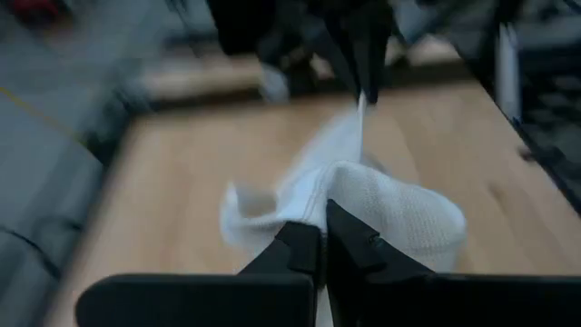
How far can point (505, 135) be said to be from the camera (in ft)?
1.615

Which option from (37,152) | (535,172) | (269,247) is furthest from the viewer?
(37,152)

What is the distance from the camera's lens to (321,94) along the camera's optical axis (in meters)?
0.629

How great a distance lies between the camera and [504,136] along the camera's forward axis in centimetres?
49.2

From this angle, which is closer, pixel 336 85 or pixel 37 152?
pixel 336 85

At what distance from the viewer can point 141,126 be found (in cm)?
64.6

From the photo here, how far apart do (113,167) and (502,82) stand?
758mm

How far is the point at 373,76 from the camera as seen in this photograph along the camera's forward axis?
24.8cm

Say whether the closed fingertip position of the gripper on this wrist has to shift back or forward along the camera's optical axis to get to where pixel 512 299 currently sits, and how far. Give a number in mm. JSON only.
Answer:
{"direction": "back", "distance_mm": 75}

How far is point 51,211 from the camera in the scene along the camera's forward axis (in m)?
1.679

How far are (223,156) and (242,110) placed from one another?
0.430 feet

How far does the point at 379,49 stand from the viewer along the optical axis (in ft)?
0.830

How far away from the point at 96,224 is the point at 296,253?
1.795 ft

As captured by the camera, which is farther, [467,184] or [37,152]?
[37,152]

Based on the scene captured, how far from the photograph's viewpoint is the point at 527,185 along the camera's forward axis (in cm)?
42.8

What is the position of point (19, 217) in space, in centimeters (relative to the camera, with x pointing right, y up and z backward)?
(-158.1, -29.1, -168.2)

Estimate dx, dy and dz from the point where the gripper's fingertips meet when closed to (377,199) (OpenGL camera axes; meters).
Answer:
(0.028, 0.005, -0.022)

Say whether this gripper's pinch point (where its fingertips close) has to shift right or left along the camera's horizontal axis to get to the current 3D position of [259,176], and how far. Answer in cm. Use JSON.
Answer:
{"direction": "left", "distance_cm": 6.9}

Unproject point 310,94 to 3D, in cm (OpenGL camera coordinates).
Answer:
(3.6, 15.5, -62.4)

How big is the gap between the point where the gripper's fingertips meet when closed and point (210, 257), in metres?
0.364

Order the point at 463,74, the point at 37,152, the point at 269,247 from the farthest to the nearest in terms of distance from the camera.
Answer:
1. the point at 37,152
2. the point at 463,74
3. the point at 269,247

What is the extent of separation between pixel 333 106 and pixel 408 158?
0.622 ft

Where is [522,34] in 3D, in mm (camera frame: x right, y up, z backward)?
(398, 229, -505)

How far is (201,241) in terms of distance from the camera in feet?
1.469

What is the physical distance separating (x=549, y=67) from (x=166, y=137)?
773 millimetres

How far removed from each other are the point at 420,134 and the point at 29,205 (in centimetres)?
218.9
